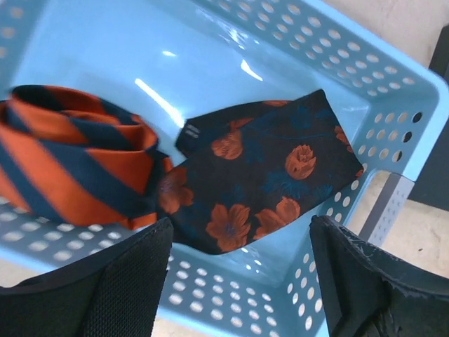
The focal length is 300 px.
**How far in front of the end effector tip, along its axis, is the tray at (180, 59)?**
15cm in the pointing direction.

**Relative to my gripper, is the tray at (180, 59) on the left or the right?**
Easy: left.

